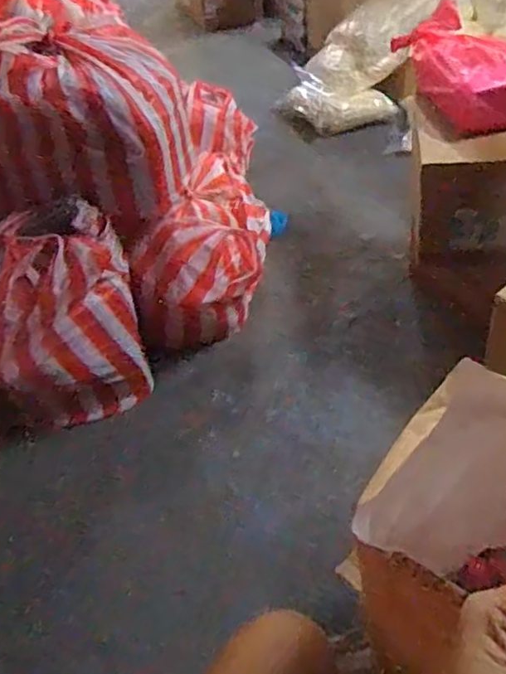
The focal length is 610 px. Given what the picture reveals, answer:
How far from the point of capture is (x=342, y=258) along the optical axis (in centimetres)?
175.6

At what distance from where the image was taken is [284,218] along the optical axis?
1.864 meters

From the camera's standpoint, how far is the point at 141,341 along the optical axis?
4.686 ft

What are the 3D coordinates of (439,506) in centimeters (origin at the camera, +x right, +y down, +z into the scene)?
(18.9, 16.9, 62.6)

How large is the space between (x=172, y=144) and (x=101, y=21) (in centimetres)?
28.3

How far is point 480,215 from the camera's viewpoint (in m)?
1.214

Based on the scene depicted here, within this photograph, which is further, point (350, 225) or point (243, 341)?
point (350, 225)

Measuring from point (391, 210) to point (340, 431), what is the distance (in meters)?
0.783

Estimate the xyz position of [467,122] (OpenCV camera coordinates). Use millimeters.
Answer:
(436, -436, 1163)

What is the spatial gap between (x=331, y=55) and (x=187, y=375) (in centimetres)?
159.1

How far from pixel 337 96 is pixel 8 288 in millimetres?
1423

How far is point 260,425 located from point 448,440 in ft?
2.725

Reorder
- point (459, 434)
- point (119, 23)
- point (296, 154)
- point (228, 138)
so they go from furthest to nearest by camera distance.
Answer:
1. point (296, 154)
2. point (228, 138)
3. point (119, 23)
4. point (459, 434)

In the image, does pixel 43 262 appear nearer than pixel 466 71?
No

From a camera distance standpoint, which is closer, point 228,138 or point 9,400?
point 9,400

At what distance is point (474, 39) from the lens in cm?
116.7

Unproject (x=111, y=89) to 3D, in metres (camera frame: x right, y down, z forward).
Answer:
(-0.274, -0.482, 1.177)

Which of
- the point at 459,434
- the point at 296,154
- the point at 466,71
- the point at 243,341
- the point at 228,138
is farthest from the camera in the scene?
the point at 296,154

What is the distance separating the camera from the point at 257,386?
4.694ft

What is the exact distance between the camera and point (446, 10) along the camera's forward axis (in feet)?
4.630

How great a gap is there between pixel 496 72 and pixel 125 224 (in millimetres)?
833

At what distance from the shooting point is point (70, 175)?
129.2 cm

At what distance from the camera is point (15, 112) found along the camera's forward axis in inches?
47.19
